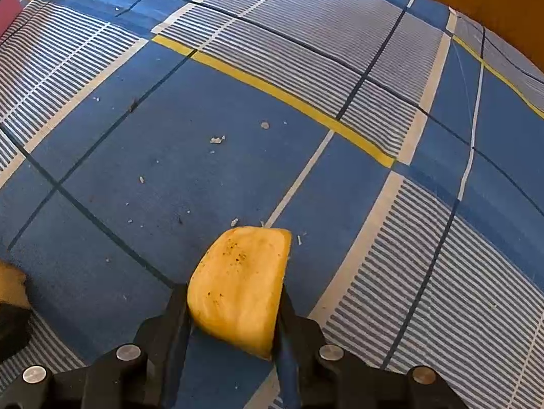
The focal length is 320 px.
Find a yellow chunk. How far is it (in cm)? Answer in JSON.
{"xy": [233, 293], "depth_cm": 9.7}
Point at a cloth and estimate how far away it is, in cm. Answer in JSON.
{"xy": [464, 224], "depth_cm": 12.8}
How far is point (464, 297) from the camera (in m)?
0.116
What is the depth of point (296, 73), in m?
0.165
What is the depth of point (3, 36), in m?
0.198
